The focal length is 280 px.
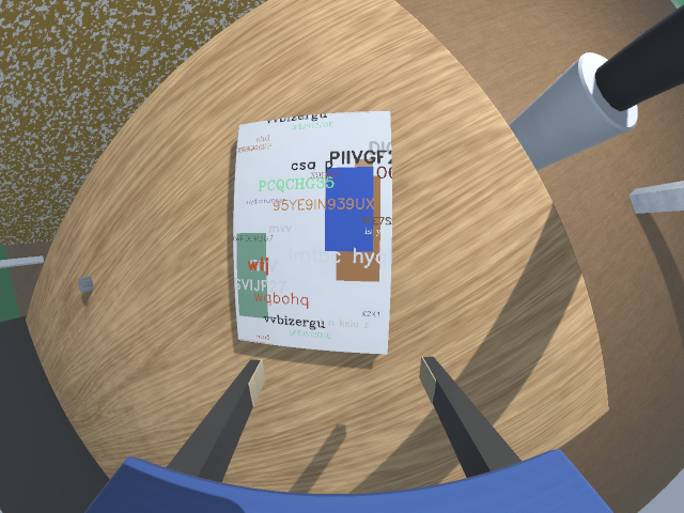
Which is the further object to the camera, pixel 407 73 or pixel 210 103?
pixel 210 103

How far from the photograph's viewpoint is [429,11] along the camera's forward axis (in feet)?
3.00

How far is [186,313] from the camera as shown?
245mm

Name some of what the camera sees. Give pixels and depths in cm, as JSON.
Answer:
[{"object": "book", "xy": [314, 231], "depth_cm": 20.5}, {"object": "gear", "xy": [86, 284], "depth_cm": 26.1}]

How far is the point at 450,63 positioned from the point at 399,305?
215 mm

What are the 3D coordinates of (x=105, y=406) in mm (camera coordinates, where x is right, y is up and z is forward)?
(-411, -260, 301)

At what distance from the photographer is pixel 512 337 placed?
19.7cm

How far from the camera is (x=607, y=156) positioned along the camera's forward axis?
82.8 centimetres

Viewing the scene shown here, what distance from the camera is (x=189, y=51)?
1.334ft

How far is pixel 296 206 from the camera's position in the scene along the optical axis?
0.21 meters

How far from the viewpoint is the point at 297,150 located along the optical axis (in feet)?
0.66

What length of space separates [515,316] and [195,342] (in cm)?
30.3

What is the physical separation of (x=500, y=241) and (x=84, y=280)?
489 millimetres

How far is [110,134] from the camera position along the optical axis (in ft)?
1.47

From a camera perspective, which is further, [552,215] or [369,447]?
[369,447]

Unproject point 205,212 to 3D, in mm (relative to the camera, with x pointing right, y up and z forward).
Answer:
(-127, 41, 233)

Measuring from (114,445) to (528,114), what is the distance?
2.894ft

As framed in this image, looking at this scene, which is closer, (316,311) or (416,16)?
(316,311)
